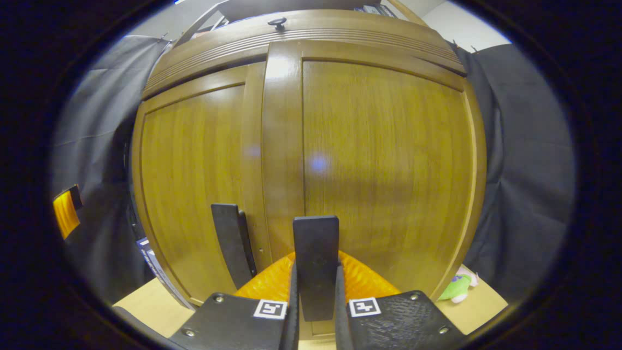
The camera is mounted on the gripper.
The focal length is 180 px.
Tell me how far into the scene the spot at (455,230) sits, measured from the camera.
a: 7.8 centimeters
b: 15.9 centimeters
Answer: b
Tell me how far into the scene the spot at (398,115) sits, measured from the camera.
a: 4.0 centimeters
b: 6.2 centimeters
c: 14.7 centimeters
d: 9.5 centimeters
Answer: c
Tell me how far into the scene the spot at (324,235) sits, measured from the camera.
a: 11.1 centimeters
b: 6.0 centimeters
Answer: a
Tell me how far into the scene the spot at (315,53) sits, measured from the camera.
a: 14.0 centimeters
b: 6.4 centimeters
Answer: a
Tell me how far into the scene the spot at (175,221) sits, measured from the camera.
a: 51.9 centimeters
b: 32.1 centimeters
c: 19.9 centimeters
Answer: c
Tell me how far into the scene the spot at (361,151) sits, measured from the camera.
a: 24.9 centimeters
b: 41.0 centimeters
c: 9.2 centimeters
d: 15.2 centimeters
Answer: d
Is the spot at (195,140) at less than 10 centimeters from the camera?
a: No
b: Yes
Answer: a
